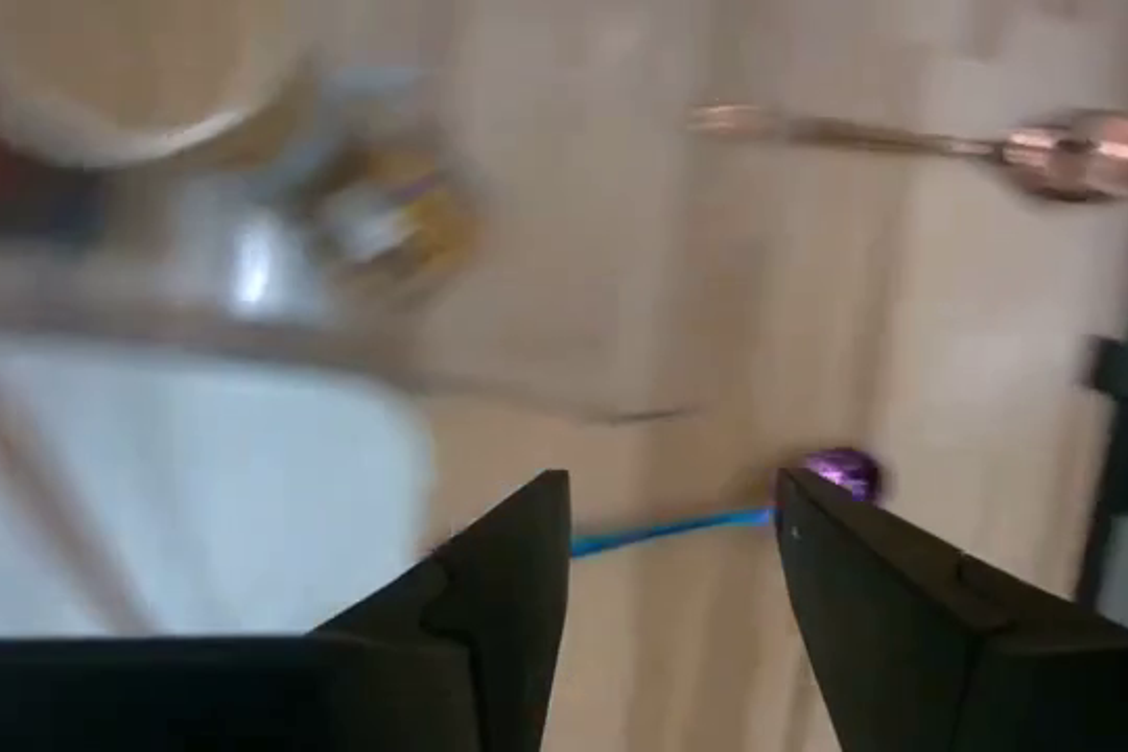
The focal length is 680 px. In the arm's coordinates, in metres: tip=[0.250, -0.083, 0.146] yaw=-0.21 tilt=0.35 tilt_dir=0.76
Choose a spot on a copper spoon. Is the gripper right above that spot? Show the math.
Copper spoon: at (1089, 155)
Spot straight below the gripper: (566, 403)
Error right in the image: about 0.235 m
Error up in the image: about 0.107 m
Image right, in the arm's axes = (cos(yaw), sin(yaw)) = (cos(-0.21), sin(-0.21)) = (0.978, -0.208)
Image up, in the arm's axes = (-sin(yaw), cos(yaw)) = (0.208, 0.978)
Move = error right * image right + error up * image up = 0.235 * (0.978, -0.208) + 0.107 * (0.208, 0.978) = (0.252, 0.056) m
Target = tip + move = (0.250, -0.083) + (0.252, 0.056) = (0.502, -0.027) m
Distance to move = sqrt(0.252^2 + 0.056^2) = 0.258 m
Lined up (within 0.02 m)? 0.258 >= 0.02, so no
